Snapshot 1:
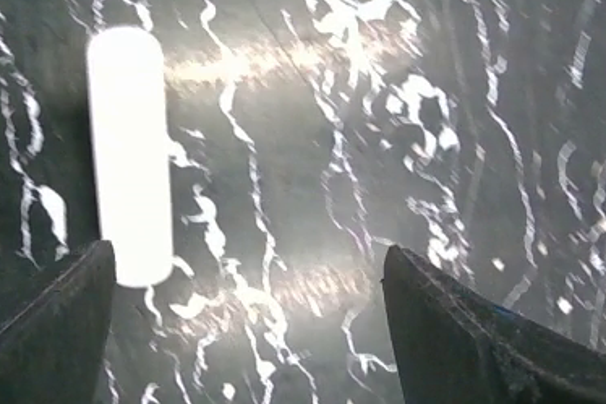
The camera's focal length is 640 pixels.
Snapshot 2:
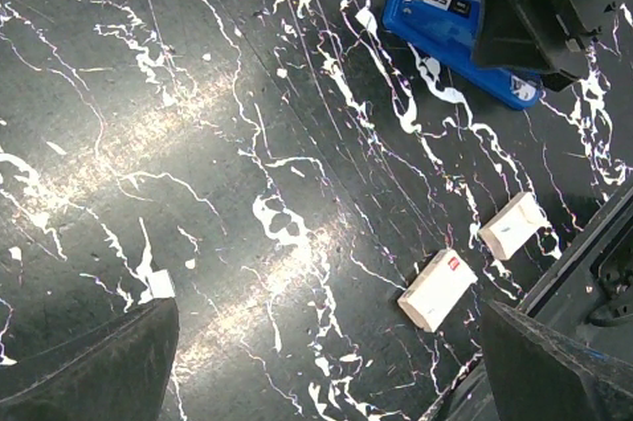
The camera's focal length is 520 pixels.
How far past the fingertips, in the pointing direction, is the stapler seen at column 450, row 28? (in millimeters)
269
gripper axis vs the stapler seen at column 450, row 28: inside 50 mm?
no
